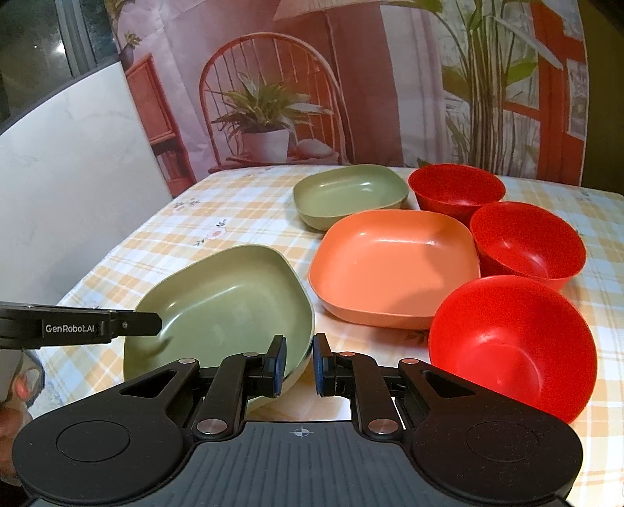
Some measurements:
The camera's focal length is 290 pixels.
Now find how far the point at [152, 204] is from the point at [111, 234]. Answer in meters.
0.218 meters
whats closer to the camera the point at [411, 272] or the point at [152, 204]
the point at [411, 272]
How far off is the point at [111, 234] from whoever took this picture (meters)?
1.004 meters
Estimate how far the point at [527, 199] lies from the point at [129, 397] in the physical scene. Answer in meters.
0.469 meters
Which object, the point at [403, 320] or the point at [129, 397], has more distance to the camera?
the point at [403, 320]
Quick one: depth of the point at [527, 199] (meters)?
0.313 meters
